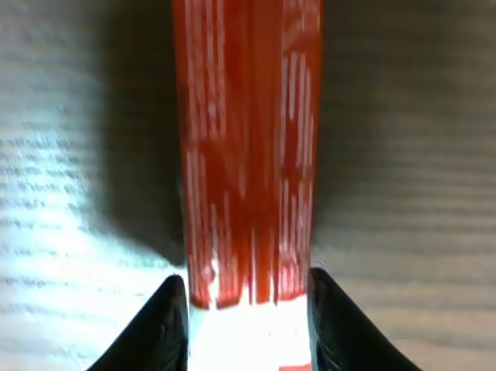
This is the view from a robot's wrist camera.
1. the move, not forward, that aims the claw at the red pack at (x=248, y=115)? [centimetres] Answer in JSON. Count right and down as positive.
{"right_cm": 0, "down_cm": -4}
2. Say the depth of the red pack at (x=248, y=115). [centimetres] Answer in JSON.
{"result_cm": 8}
